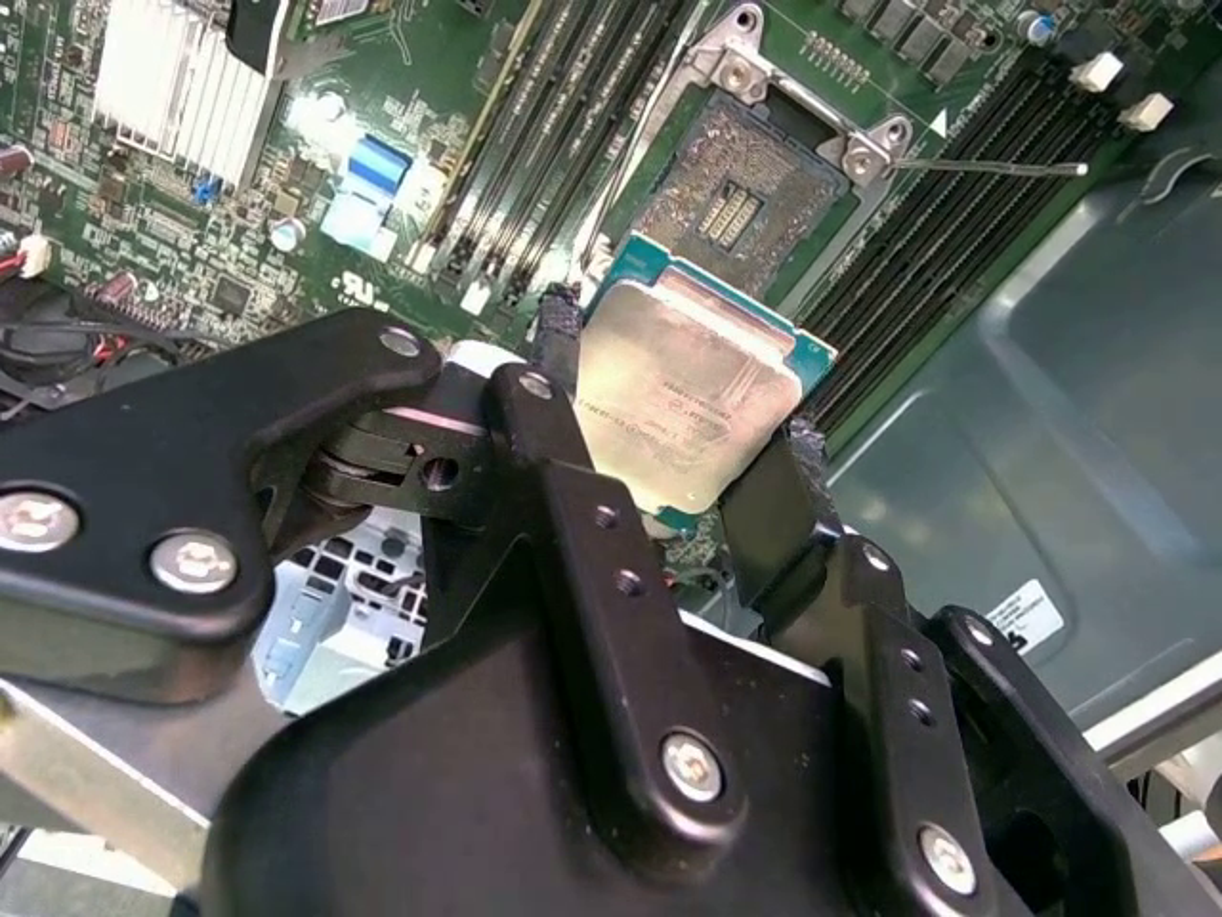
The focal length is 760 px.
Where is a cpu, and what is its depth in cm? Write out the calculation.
Position in the image: (688, 394)
Endpoints: (581, 331), (765, 445)
Span in pixels = sqrt((765 - 581)^2 + (445 - 331)^2) = 216 px
True span ≈ 4.2 cm
Distance from the camera = focal length * true span / span in pixels = 760 * 4.2 / 216 = 14.8 cm
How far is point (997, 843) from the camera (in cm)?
9.4
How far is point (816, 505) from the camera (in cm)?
13.2
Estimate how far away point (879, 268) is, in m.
0.249
